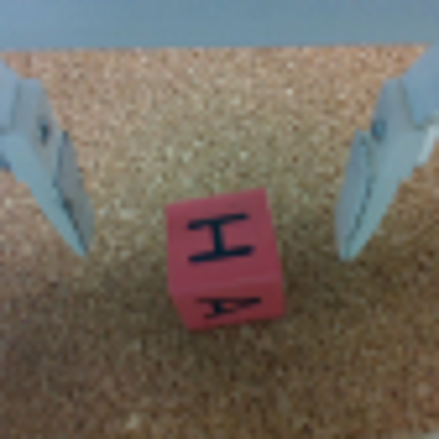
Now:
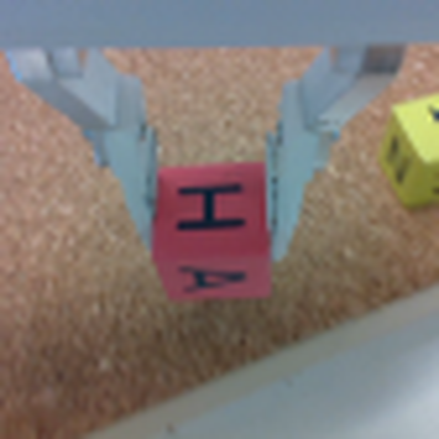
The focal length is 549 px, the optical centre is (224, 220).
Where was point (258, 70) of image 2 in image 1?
[382, 66]
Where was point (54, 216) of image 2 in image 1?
[110, 217]
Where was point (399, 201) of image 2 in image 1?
out of view
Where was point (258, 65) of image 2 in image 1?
[383, 60]
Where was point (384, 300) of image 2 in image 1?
out of view
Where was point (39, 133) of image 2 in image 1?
[112, 115]
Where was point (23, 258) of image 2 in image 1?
[67, 262]
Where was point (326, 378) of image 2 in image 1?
out of view
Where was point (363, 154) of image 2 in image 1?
out of view
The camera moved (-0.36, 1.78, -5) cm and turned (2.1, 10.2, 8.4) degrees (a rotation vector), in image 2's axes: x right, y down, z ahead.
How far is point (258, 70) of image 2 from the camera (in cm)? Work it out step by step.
Match in image 1: (382, 66)
Lens distortion: small
Without the rotation = (382, 66) rotated by (-2.1, -10.2, -8.4) degrees = (258, 78)
Disparity in y = 78 − 70 = 8 px, too small to triangulate
Depth ≈ 30.9 cm
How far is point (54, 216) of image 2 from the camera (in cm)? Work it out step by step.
Match in image 1: (110, 217)
Lens distortion: small
Without the rotation = (110, 217) rotated by (-2.1, -10.2, -8.4) degrees = (6, 263)
Disparity in x = 6 − 54 = -48 px
Pixels from centre = 6 − 224 = -218 px
Depth = (focal length × move right − pixels from centre × move ahead) / disparity = (549 × (-0.36) − (-218) × (-5)) / (-48) = (-197.64 − 1090) / (-48) = -1287.64 / (-48) = 26.8 cm
